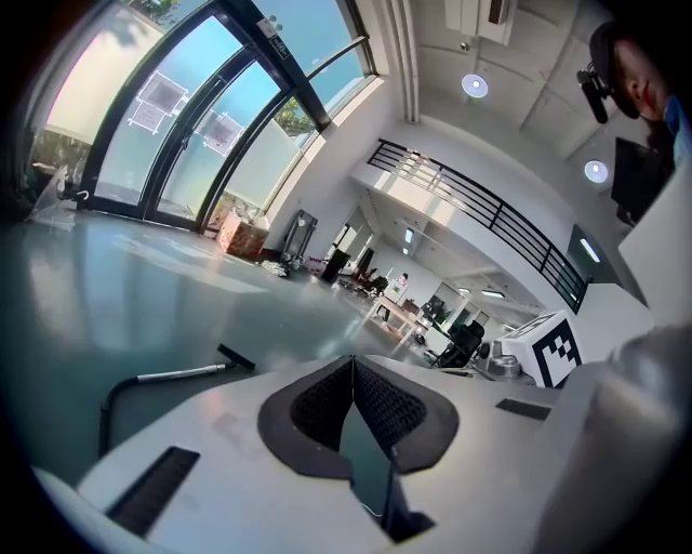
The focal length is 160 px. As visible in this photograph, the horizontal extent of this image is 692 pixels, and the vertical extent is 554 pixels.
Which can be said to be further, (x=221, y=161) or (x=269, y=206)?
(x=269, y=206)

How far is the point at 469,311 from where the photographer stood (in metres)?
6.290

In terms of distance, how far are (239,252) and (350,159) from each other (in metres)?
2.947

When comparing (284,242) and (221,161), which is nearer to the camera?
(221,161)

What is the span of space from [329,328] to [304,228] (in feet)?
7.199

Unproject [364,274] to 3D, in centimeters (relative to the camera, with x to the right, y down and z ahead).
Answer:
(69.6, -14.6, 695.4)

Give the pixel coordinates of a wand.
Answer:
(178,372)

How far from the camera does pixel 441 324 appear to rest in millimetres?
6719

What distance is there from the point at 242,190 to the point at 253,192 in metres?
0.197

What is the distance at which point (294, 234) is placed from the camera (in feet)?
10.158

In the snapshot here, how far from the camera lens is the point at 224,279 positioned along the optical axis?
4.825 feet

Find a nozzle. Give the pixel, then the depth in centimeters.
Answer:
(236, 359), 82.6 centimeters

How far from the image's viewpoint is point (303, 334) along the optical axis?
1561 mm

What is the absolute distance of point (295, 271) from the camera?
3262 mm

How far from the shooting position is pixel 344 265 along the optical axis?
5.106 metres

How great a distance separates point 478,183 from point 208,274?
191.00 inches

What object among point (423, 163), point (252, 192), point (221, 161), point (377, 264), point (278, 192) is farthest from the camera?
point (377, 264)

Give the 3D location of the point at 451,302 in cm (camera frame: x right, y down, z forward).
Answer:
(460.6, 111.1, 660.8)

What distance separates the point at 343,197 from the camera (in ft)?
12.646
